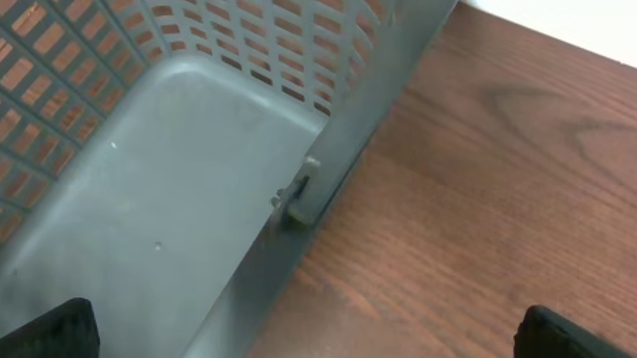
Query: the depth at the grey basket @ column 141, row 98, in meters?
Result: 0.458 meters
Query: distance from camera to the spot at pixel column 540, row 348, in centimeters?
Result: 9.2 centimeters
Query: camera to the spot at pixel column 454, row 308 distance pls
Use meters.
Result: 0.411 meters
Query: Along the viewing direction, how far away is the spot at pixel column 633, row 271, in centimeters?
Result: 41.5 centimeters
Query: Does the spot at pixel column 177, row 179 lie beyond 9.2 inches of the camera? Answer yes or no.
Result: yes
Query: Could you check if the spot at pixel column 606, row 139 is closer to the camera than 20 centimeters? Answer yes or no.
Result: no
